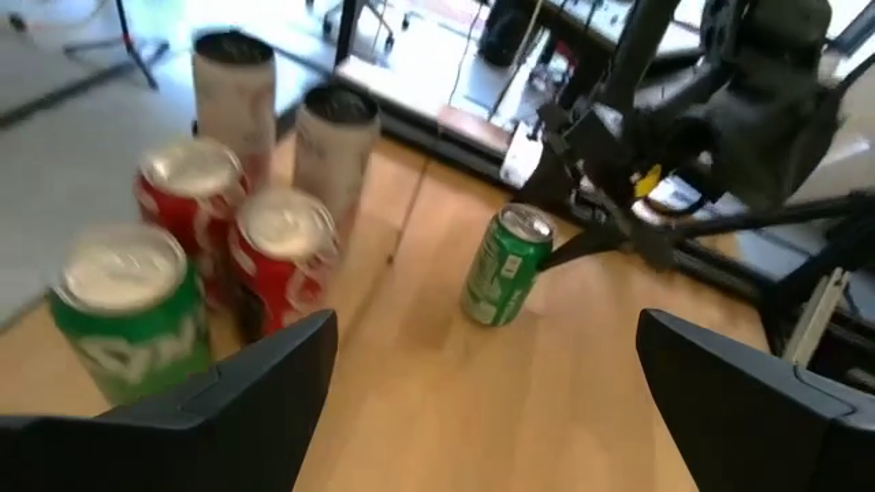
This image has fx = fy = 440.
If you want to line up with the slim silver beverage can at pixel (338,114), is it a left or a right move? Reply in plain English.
With respect to the fingers, the slim silver beverage can at pixel (338,114) is located on the left.
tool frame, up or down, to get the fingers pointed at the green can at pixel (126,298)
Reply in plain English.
In the gripper frame, pointing straight at the green can at pixel (126,298) requires the gripper to move down.
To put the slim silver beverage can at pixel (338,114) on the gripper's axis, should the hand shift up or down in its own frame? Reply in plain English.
To aim directly at the slim silver beverage can at pixel (338,114), the end effector must shift, in its own frame, up.
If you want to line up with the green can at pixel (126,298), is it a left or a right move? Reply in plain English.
With respect to the fingers, the green can at pixel (126,298) is located on the left.
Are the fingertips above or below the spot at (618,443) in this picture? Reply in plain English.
In the picture, the fingertips are above the spot at (618,443).
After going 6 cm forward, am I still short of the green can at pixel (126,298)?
yes
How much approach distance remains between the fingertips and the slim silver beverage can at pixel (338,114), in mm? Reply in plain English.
Projected onto the approach axis, the distance from the fingertips to the slim silver beverage can at pixel (338,114) comes to 223 mm.
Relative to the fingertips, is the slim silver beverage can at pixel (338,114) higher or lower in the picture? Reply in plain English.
In the picture, the slim silver beverage can at pixel (338,114) appears higher than the fingertips.
